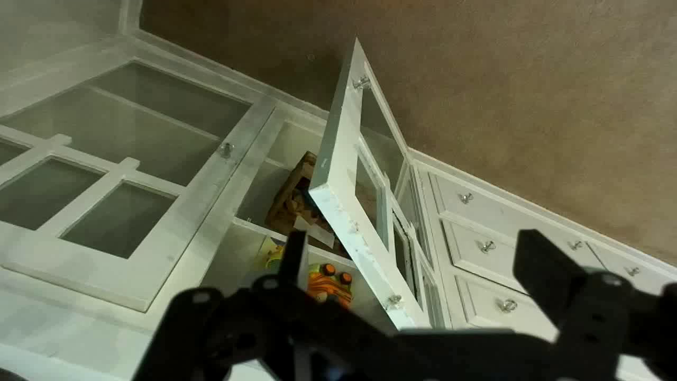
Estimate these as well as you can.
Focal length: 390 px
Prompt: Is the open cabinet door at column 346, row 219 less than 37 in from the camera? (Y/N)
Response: Y.

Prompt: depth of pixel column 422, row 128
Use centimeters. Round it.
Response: 130 cm.

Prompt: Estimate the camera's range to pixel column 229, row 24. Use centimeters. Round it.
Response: 120 cm.

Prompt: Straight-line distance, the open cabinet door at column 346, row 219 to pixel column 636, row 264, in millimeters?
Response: 1426 mm.

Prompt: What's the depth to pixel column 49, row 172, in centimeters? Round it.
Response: 69 cm.

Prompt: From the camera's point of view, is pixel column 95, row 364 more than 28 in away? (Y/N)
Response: N.

